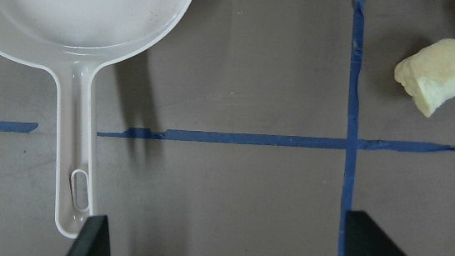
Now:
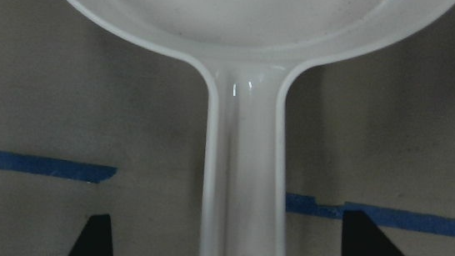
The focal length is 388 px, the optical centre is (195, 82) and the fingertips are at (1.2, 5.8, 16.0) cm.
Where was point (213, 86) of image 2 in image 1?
[58, 81]
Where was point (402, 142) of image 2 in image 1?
[196, 92]
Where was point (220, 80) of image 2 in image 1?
[66, 75]
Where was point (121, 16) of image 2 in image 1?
[25, 37]
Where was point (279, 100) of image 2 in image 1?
[89, 84]
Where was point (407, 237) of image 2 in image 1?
[202, 146]
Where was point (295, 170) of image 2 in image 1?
[137, 113]
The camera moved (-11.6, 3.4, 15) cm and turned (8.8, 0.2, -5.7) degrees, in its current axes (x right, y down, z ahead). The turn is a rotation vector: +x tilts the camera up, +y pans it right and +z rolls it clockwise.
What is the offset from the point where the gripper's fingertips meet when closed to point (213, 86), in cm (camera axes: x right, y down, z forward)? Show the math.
Same point in image 1: (58, 81)
Lens distortion: small
Corrected for the turn = (58, 81) rotated by (-8.8, -0.2, 5.7) degrees = (53, 127)
Shift in x = 53 − 213 = -160 px
Pixels from centre = 53 − 195 = -142 px
Depth = (focal length × move right − pixels from centre × move ahead) / shift = (388 × (-11.6) − (-142) × 15) / (-160) = (-4500.8 − (-2130)) / (-160) = -2370.8 / (-160) = 14.8 cm
Right of the camera = (x − centre x) × depth / focal length = (213 − 195) × 14.8 / 388 = 0.7 cm
Down from the camera = (y − centre y) × depth / focal length = (86 − 82) × 14.8 / 388 = 0.2 cm
Offset = (right, down, depth) − fingertips = (0.7, 0.2, 14.8) − (1.2, 5.8, 16.0) = (-0.5, -5.6, -1.2) cm
Is that point where the fingertips would close? no
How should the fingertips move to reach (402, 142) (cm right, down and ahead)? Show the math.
Same point in image 1: (196, 92)
Lens distortion: small
Corrected for the turn = (196, 92) rotated by (-8.8, -0.2, 5.7) degrees = (191, 152)
Shift in x = 191 − 402 = -211 px
Pixels from centre = 191 − 195 = -4 px
Depth = (focal length × move right − pixels from centre × move ahead) / shift = (388 × (-11.6) − (-4) × 15) / (-211) = (-4500.8 − (-60)) / (-211) = -4440.8 / (-211) = 21.0 cm
Right of the camera = (x − centre x) × depth / focal length = (402 − 195) × 21.0 / 388 = 11.2 cm
Down from the camera = (y − centre y) × depth / focal length = (142 − 82) × 21.0 / 388 = 3.2 cm
Offset = (right, down, depth) − fingertips = (11.2, 3.2, 21.0) − (1.2, 5.8, 16.0) = (10.0, -2.6, 5.0) cm
Is that point where the fingertips would close? no
